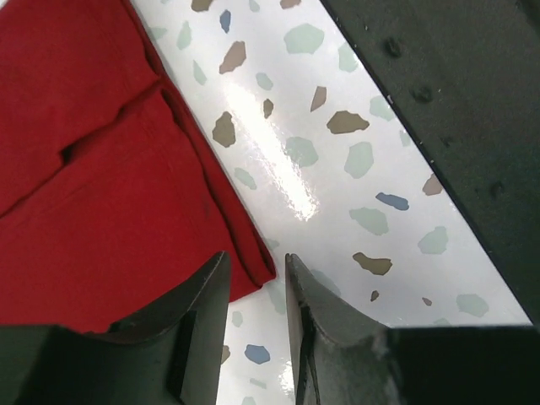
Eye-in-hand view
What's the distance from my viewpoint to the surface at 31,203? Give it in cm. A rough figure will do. I'd estimate 23 centimeters.
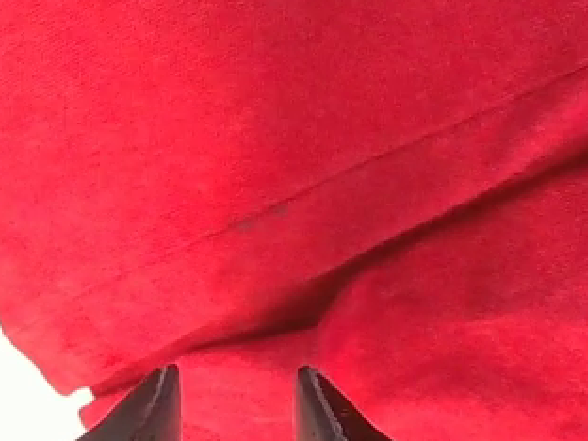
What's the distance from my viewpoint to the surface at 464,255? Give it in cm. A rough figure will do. I'd estimate 14 centimeters.
